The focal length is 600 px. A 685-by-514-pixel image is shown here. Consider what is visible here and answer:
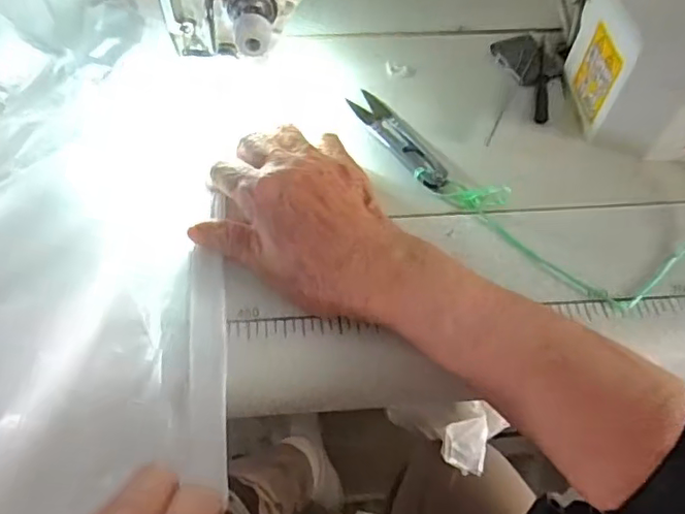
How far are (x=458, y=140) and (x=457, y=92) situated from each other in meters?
0.049

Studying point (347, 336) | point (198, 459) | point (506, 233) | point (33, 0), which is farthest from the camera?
point (33, 0)

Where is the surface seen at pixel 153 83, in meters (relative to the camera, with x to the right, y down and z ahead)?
(-0.126, -0.116, 0.395)

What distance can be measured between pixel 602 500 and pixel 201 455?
189 mm

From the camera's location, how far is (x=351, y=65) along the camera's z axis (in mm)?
440

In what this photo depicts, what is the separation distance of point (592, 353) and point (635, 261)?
0.354ft

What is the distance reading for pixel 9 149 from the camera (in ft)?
1.129

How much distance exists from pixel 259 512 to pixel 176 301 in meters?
0.380

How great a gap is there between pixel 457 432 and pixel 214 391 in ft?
0.813

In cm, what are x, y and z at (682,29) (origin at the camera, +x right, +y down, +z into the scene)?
(18.5, -12.4, 32.9)

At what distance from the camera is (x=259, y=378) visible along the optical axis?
318 millimetres

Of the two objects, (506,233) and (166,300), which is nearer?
(166,300)

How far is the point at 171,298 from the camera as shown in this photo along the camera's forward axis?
0.326 m

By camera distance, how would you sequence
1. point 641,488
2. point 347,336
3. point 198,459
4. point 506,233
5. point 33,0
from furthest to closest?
point 33,0 → point 506,233 → point 347,336 → point 198,459 → point 641,488

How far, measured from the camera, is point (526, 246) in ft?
1.187

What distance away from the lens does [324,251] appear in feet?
0.992

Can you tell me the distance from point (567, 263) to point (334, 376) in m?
0.153

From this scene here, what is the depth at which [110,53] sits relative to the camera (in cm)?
39.8

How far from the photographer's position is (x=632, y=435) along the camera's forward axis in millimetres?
262

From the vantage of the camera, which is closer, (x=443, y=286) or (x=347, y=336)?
(x=443, y=286)

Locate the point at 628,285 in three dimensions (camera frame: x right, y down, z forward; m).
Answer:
(0.166, 0.016, 0.351)

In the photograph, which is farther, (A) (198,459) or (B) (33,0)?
(B) (33,0)

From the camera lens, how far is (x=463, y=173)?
15.28 inches
